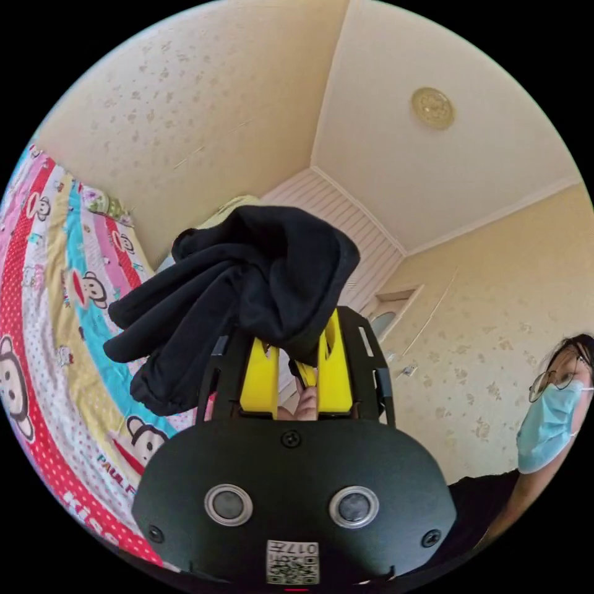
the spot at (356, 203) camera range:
7.5 feet
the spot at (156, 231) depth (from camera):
3.8 feet
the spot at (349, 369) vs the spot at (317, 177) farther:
the spot at (317, 177)
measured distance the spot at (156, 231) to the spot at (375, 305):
8.8 feet
